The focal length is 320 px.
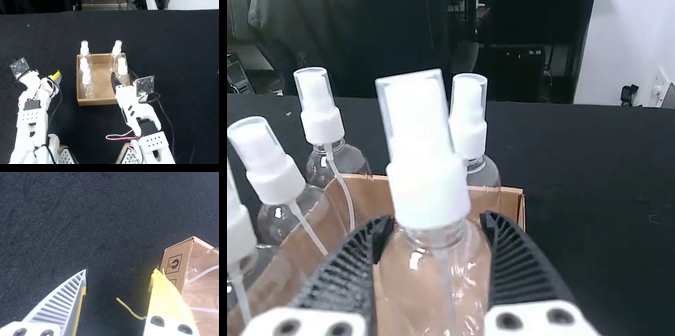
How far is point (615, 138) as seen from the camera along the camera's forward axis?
1.081 ft

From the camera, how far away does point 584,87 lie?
158.7 cm

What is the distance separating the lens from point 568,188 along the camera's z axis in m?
0.285

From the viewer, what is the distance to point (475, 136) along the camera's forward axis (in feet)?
0.545

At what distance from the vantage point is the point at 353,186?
8.27 inches

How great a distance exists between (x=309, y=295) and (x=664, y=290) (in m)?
0.224

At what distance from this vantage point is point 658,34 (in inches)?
47.94

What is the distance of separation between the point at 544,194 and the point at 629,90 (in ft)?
4.454

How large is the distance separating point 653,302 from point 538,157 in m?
0.155

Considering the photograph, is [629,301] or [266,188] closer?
[266,188]

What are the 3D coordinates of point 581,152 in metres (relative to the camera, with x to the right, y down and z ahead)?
(0.134, -0.012, 0.319)

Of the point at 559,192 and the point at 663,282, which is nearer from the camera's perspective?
the point at 663,282

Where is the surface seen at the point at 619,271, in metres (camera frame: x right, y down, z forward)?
(0.120, 0.074, 0.221)

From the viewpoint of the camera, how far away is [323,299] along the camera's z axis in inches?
3.24

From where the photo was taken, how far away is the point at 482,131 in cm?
16.6

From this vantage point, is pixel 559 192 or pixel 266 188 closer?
pixel 266 188

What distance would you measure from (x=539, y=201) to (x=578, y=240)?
0.046 meters

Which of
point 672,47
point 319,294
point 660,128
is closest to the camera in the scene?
point 319,294

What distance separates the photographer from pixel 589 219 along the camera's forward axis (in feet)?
0.843

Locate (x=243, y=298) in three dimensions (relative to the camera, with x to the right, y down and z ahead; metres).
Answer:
(-0.081, 0.054, 0.128)

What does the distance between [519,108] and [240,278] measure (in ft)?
1.091

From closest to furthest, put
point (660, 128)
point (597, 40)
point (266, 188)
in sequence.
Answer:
point (266, 188), point (660, 128), point (597, 40)

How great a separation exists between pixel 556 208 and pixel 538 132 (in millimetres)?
109
